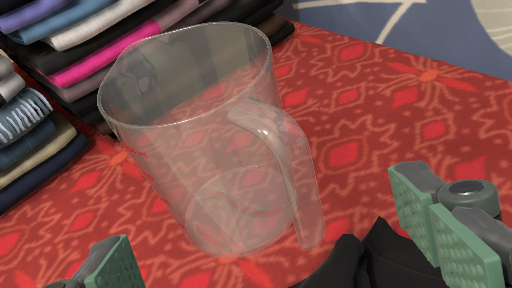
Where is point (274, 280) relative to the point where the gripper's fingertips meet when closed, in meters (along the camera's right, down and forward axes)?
(0.011, 0.064, 0.182)

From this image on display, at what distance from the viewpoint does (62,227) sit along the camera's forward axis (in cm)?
44.7

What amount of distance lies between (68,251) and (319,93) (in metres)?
0.287

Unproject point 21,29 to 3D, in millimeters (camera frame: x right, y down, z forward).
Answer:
(-215, -105, 438)

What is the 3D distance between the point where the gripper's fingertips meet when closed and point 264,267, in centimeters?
20.1

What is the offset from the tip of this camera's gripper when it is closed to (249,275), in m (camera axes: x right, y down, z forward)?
(-0.007, 0.063, 0.191)

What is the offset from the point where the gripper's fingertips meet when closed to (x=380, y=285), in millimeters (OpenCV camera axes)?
(81, 59, 152)

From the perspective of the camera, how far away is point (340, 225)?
0.371m

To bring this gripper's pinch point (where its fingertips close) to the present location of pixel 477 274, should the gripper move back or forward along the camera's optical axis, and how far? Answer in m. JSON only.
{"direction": "back", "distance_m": 0.060}

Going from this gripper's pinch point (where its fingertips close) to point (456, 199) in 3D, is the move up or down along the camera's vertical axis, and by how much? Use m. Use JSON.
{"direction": "up", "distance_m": 0.020}

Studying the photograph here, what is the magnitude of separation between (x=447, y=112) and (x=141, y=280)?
343 millimetres

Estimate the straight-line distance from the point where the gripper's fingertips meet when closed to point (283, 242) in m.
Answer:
0.211

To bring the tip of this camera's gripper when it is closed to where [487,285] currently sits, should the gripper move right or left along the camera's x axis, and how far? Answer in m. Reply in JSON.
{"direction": "right", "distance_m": 0.048}

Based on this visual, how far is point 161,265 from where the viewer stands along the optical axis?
38.5 cm

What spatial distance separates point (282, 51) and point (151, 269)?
31.6cm

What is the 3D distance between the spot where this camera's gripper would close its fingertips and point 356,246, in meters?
0.166

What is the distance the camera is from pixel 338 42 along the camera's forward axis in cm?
56.9

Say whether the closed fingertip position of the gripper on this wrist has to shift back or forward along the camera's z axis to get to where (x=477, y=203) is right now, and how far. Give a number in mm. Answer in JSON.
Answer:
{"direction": "back", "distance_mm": 37}

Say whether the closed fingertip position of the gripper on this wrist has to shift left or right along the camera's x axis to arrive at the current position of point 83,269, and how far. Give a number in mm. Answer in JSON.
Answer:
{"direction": "left", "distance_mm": 59}

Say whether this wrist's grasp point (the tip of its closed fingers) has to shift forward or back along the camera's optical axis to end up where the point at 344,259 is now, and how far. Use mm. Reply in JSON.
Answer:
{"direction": "forward", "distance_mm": 140}
